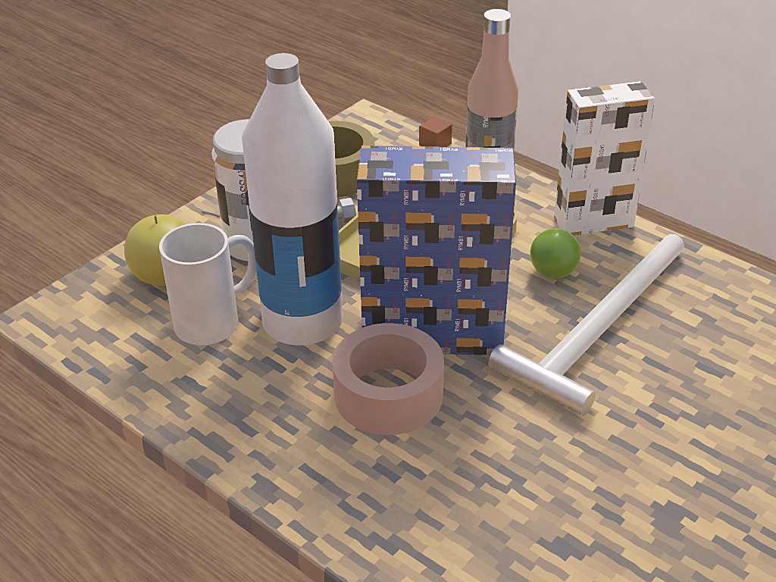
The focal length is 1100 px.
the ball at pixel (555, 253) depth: 4.0 feet
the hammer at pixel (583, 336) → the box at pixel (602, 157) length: 0.8 feet
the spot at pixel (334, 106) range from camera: 11.0 feet
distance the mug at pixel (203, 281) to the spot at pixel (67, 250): 6.0 feet
